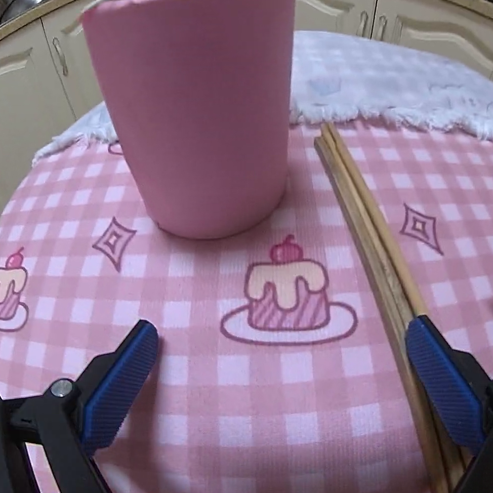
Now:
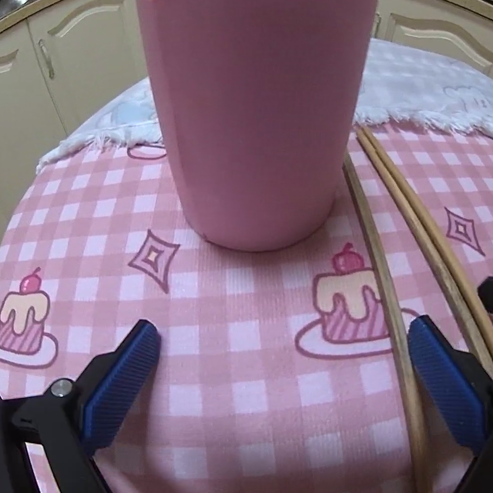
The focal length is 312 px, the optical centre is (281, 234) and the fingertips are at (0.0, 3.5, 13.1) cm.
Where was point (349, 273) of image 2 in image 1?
[284, 263]
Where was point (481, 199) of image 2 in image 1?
[449, 196]
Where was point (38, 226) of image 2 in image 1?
[27, 212]
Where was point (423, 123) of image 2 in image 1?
[395, 119]
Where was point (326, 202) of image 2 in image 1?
[272, 195]
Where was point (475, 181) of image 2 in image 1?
[445, 179]
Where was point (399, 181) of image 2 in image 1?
[354, 177]
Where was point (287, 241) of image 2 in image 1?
[230, 231]
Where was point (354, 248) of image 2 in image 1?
[295, 239]
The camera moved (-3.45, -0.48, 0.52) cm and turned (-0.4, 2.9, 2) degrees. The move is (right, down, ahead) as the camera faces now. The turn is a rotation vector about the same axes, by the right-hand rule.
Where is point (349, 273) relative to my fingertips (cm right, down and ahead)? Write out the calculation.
In image 1: (284, 263)
Lens distortion: small
Without the rotation = (284, 263) rotated by (0.4, -2.9, -2) degrees = (269, 261)
Parallax in x = 269 - 349 = -80 px
Pixels from centre = 269 - 281 = -12 px
Depth = (focal length * move right - pixels from centre * move ahead) / parallax = (312 * (-3.45) - (-12) * 0.52) / (-80) = (-1076.4 - (-6.24)) / (-80) = -1070.16 / (-80) = 13.4 cm
Right of the camera = (x - centre x) * depth / focal length = (349 - 281) * 13.4 / 312 = 2.9 cm
Down from the camera = (y - centre y) * depth / focal length = (273 - 234) * 13.4 / 312 = 1.7 cm
From the fingertips = (right, down, depth) - fingertips = (2.9, 1.7, 13.4) - (0.0, 3.5, 13.1) = (2.9, -1.8, 0.3) cm
If I closed now, would that point be between the fingertips? maybe
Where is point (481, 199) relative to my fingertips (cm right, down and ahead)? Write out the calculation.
In image 1: (449, 196)
Lens distortion: too large to triangulate
Estimated depth: about 16.6 cm
Right of the camera: about 12.5 cm
Down from the camera: about -2.2 cm
From the fingertips = (right, down, depth) - fingertips = (12.5, -2.2, 16.6) - (0.0, 3.5, 13.1) = (12.5, -5.7, 3.5) cm
If I closed now, would that point be between the fingertips? no
